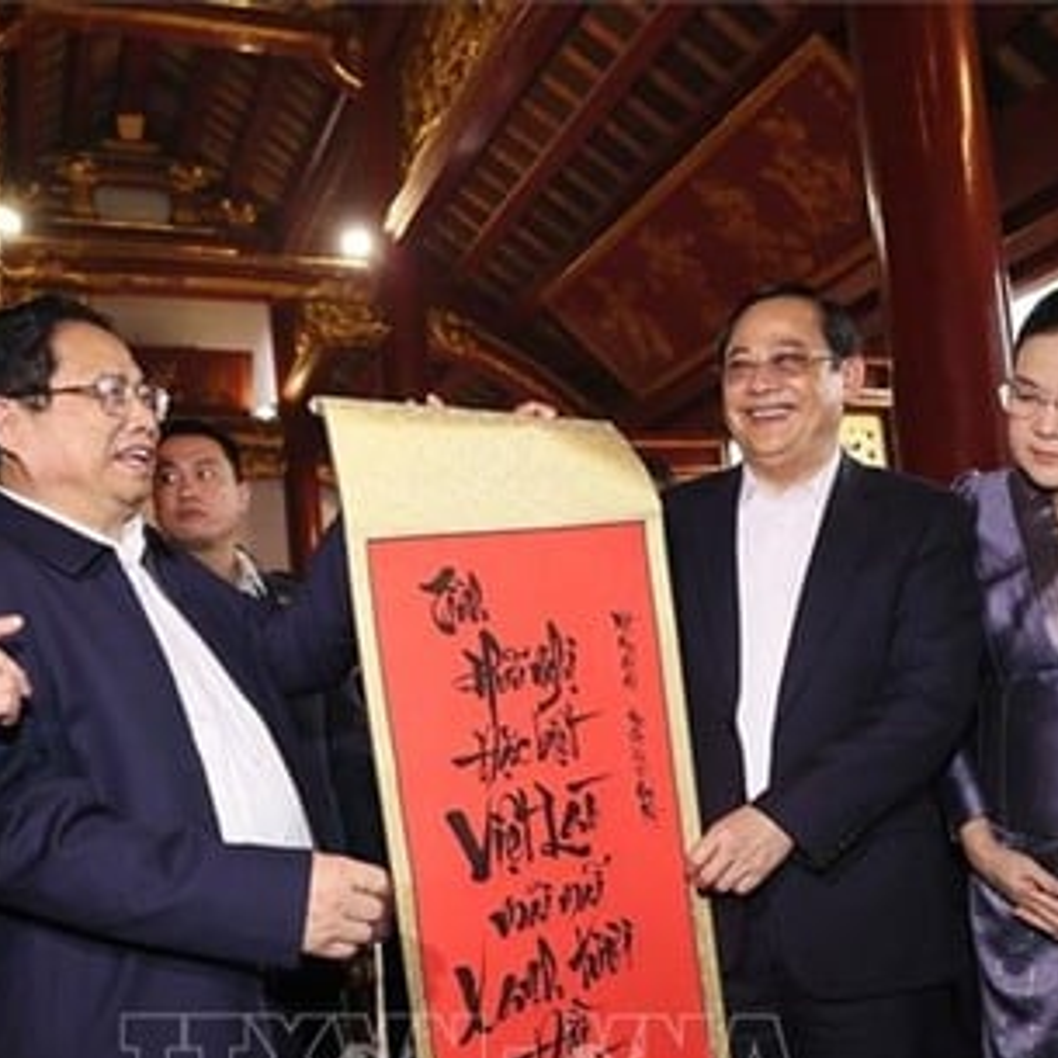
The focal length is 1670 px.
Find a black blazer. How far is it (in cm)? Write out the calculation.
Position in the image: (844, 730)
Edge pixels: (844, 459), (858, 993)
Size in the image = sqrt((858 - 844)^2 + (993 - 459)^2) = 534 px
True size ≈ 62.6 cm
Distance = focal length * true size / size in the image = 1670 * 62.6 / 534 = 195.8 cm
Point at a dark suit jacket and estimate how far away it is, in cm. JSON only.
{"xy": [116, 851], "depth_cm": 156.5}
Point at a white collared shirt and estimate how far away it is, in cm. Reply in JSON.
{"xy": [209, 709], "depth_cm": 176.1}
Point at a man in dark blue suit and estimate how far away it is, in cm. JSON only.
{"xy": [827, 771], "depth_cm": 187.2}
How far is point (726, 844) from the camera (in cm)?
187.4
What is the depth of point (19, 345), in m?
1.789
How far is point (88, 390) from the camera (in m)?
1.779
